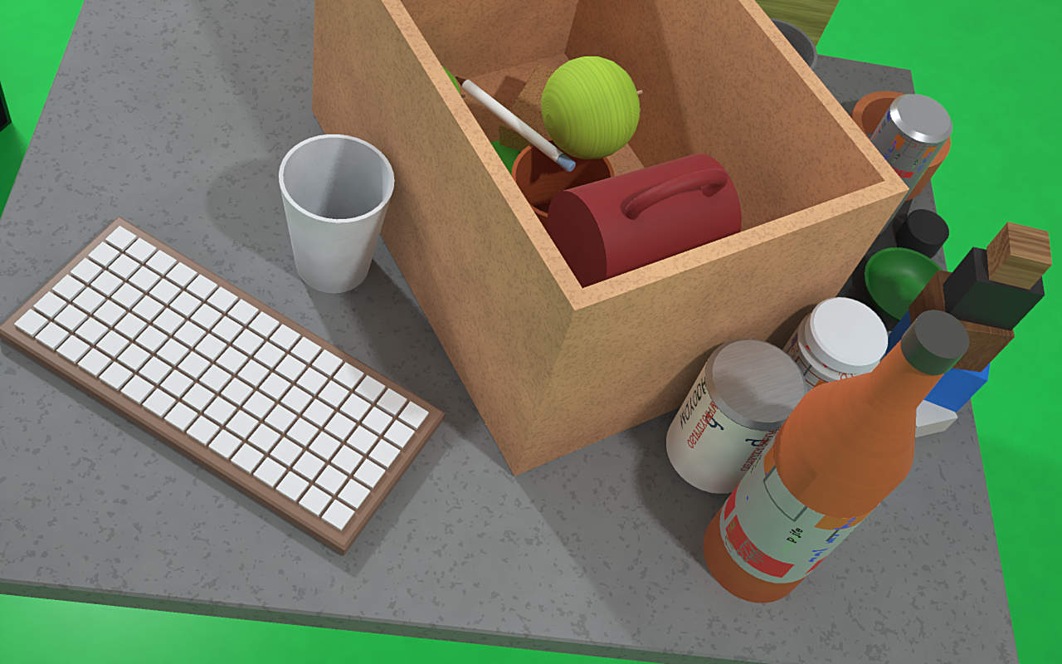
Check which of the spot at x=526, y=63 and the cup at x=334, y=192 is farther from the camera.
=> The spot at x=526, y=63
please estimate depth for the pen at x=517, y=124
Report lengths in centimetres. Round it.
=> About 87 centimetres
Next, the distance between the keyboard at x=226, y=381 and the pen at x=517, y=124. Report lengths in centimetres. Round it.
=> About 28 centimetres
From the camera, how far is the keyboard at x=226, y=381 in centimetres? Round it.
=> About 84 centimetres
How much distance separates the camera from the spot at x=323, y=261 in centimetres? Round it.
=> About 87 centimetres
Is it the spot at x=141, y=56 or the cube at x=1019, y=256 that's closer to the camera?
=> The cube at x=1019, y=256
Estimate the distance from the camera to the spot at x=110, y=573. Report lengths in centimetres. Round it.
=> About 77 centimetres
